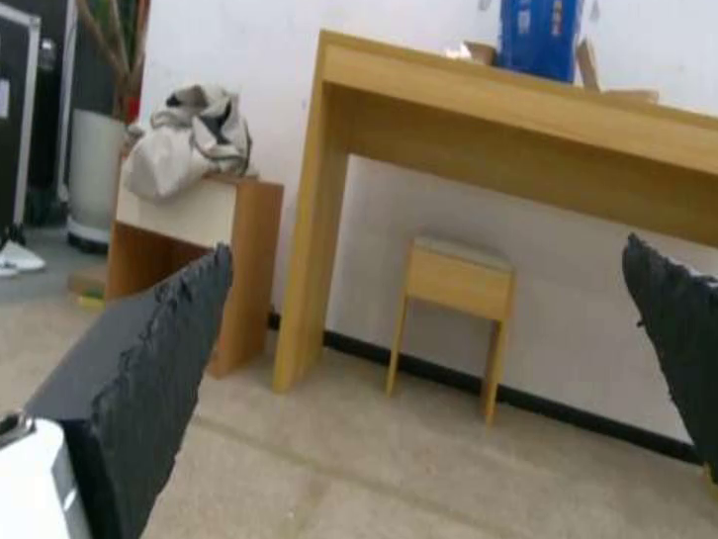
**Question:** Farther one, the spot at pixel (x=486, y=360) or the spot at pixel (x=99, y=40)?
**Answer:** the spot at pixel (x=99, y=40)

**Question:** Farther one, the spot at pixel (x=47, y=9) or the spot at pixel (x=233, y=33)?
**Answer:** the spot at pixel (x=47, y=9)

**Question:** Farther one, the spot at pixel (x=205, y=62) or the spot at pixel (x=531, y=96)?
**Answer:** the spot at pixel (x=205, y=62)

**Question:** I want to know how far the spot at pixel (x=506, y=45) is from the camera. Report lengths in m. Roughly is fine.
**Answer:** 1.3 metres

